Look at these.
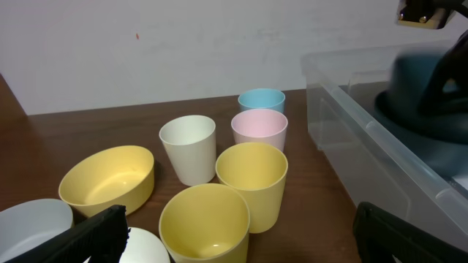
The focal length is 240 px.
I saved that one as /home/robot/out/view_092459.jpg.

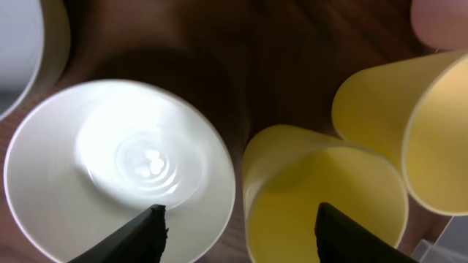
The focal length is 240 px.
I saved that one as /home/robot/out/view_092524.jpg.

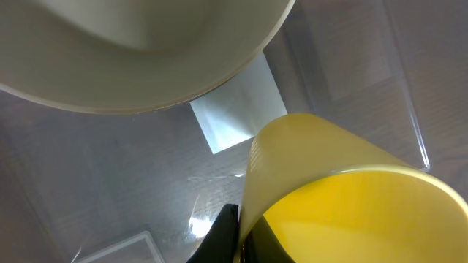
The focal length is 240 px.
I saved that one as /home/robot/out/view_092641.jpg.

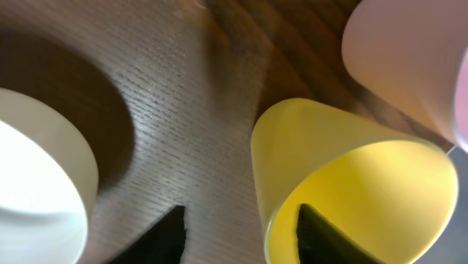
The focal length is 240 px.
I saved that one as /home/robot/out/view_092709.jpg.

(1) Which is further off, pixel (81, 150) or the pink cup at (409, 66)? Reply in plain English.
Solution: Pixel (81, 150) is more distant.
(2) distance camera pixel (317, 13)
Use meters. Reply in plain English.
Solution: The camera is 0.135 meters from pixel (317, 13).
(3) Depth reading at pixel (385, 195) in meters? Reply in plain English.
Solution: Close to 0.115 meters.
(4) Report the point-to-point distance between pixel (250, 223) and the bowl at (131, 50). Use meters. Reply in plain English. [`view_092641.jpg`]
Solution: Approximately 0.152 meters.
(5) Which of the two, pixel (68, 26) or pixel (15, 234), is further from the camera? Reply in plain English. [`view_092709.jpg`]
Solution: Pixel (15, 234), I'd say.
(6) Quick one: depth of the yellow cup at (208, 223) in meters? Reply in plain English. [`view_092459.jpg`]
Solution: I'd estimate 0.247 meters.
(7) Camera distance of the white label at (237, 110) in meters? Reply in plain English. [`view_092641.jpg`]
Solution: Close to 0.197 meters.
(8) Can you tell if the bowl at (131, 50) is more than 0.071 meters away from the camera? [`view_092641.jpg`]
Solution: yes
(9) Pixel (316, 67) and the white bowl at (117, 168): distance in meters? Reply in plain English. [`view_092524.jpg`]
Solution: I'd say 0.161 meters.
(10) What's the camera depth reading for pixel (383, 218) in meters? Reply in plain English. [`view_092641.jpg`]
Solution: About 0.115 meters.
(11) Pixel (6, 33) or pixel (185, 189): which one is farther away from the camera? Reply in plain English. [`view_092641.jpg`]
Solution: Pixel (185, 189) is more distant.
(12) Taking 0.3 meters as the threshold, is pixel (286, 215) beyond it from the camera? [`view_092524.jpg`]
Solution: no
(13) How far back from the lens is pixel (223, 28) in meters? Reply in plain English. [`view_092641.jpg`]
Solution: Around 0.148 meters.
